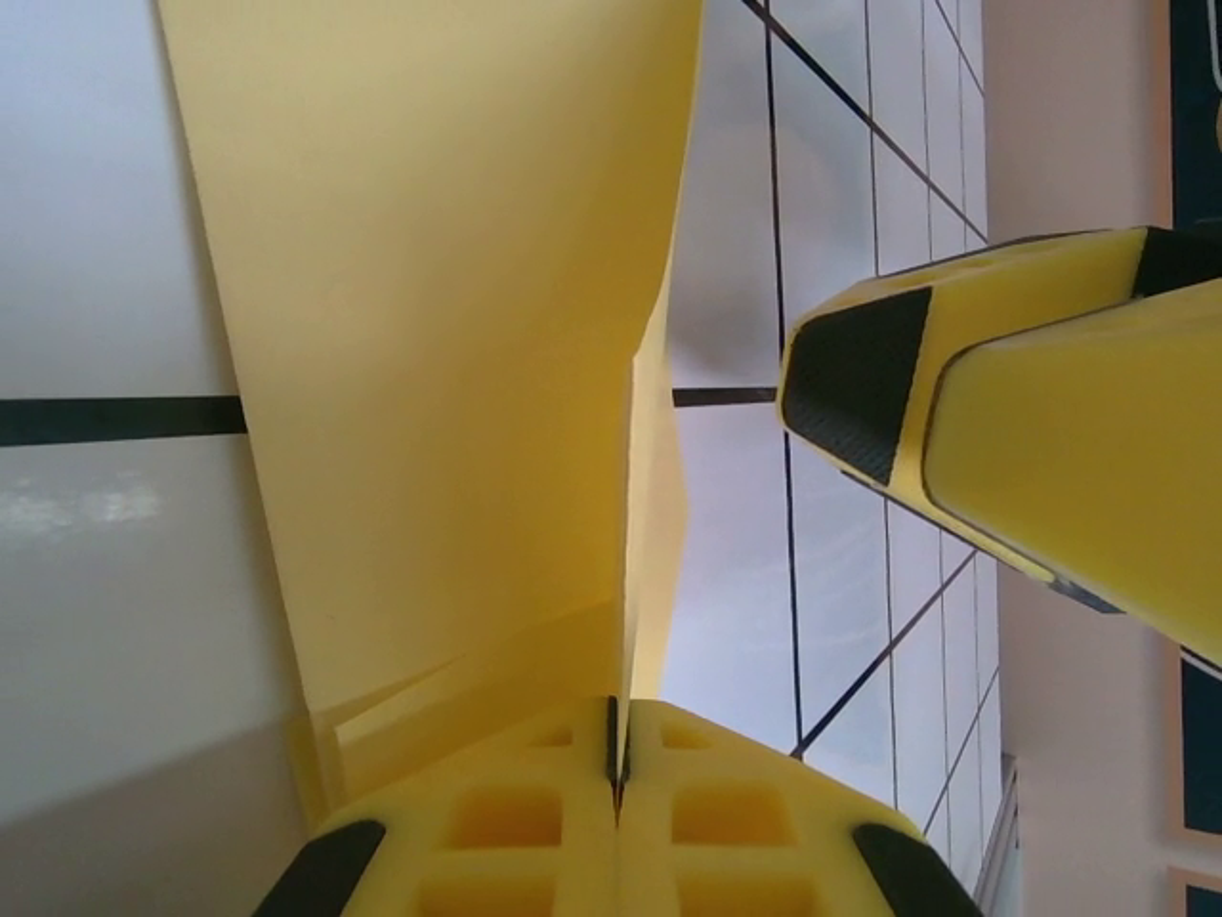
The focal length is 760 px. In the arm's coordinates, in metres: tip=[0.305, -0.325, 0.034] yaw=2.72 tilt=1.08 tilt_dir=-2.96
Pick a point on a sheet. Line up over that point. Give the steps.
Sheet: at (442, 344)
Going straight down, the gripper lands at: (483, 711)
Gap right in the image ≈ -0.010 m
Gap up in the image ≈ 0.051 m
Image right, in the arm's axes = (cos(yaw), sin(yaw)) = (cos(2.72), sin(2.72)) = (-0.912, 0.409)
Image up, in the arm's axes = (-sin(yaw), cos(yaw)) = (-0.409, -0.912)
Move = gap right · image right + gap up · image up = -0.010 · (-0.912, 0.409) + 0.051 · (-0.409, -0.912) = (-0.012, -0.051) m
New position = tip + move = (0.305, -0.325) + (-0.012, -0.051) = (0.293, -0.376) m
Length of the move = √((-0.012)² + (-0.051)²) = 0.052 m
Lined up to begin with (within 0.02 m)? 0.052 ≥ 0.02, so no
